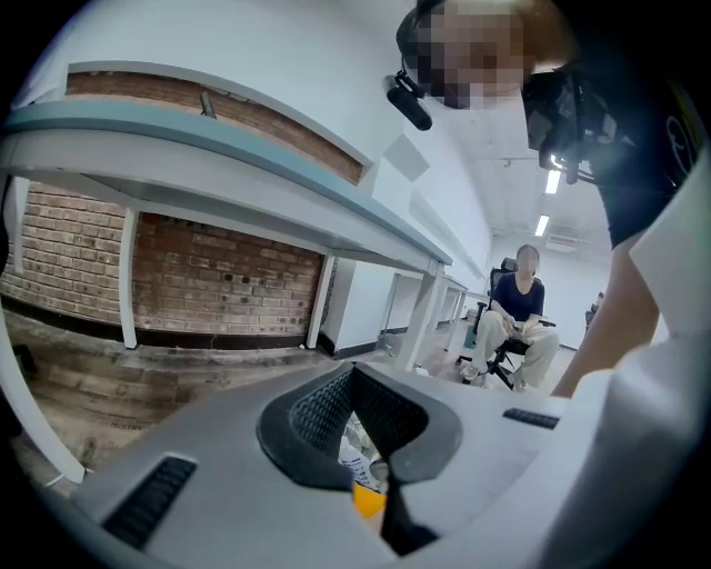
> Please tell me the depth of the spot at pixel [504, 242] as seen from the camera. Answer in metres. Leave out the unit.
4.11
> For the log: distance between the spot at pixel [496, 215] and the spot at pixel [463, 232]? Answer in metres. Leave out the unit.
2.52
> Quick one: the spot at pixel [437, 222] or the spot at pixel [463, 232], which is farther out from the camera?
spot at pixel [463, 232]
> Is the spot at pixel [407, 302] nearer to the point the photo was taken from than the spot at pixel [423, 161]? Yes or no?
No.
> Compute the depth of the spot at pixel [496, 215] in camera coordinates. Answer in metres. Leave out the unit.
3.53
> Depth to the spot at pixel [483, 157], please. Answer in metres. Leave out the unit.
2.01
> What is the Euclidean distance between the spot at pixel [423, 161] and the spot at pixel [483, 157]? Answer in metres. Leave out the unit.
2.23
